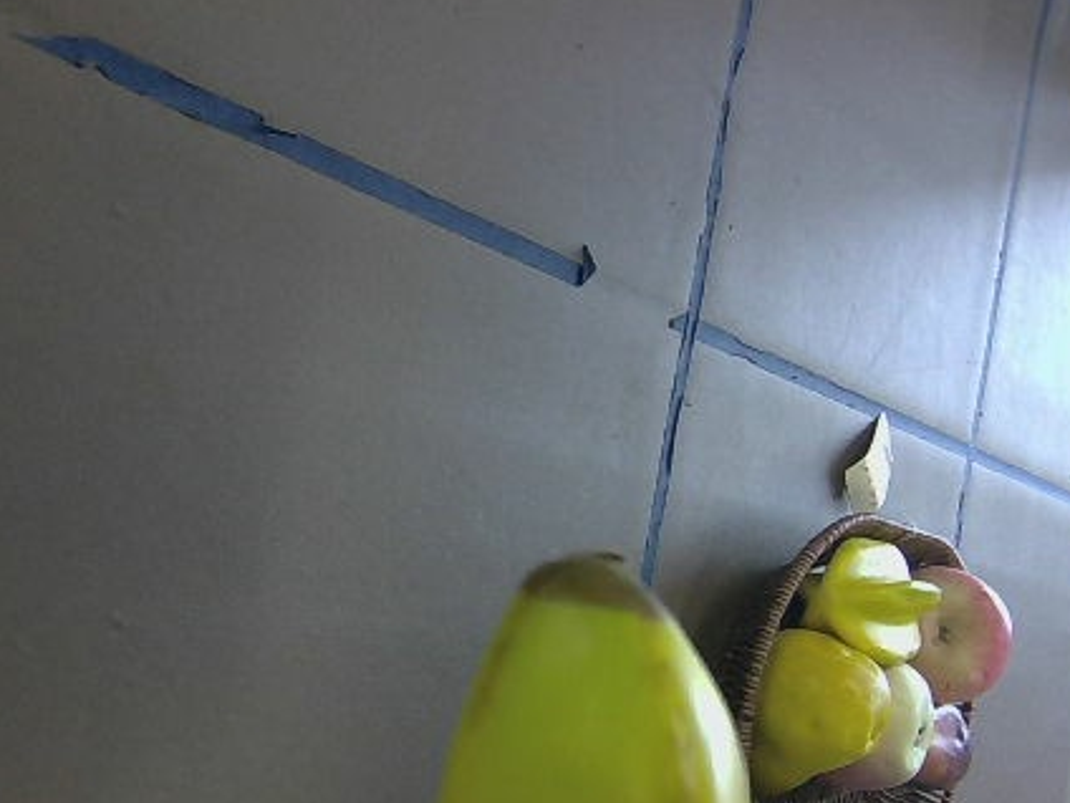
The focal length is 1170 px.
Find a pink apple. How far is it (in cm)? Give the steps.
Pixel: (962, 652)
Edge pixels: (960, 701), (963, 572)
Apparent span = √((963 − 960)² + (701 − 572)²) = 129 px
Real span ≈ 7.8 cm
Depth = focal length × real span / apparent span = 1170 × 7.8 / 129 = 70.7 cm
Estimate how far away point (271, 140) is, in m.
0.389
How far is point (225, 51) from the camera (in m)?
0.373
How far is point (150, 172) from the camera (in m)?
0.358
